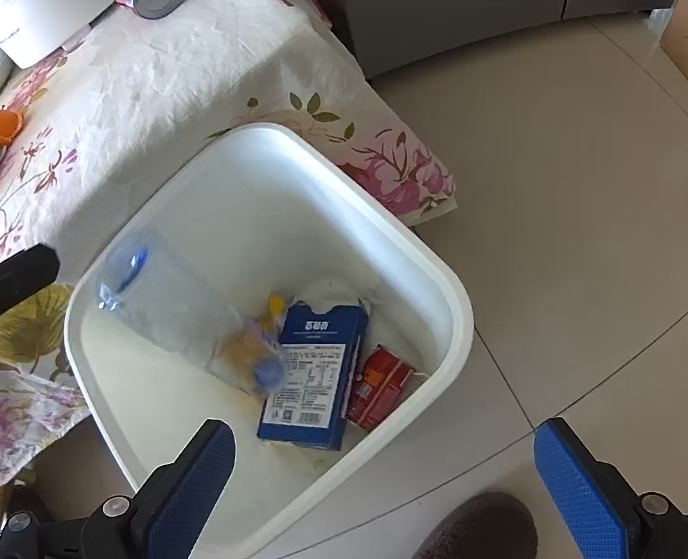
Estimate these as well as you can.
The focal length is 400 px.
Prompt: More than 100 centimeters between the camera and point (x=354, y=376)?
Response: nope

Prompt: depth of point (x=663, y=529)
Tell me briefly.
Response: Depth: 4.6 centimeters.

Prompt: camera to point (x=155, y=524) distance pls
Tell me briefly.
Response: The depth is 6.3 centimeters.

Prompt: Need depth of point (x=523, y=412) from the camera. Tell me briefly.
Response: Roughly 40.0 centimeters.

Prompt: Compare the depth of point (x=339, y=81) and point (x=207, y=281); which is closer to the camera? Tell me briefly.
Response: I'd say point (x=339, y=81).

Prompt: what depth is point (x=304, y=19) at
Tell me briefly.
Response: Its depth is about 22.8 centimeters.

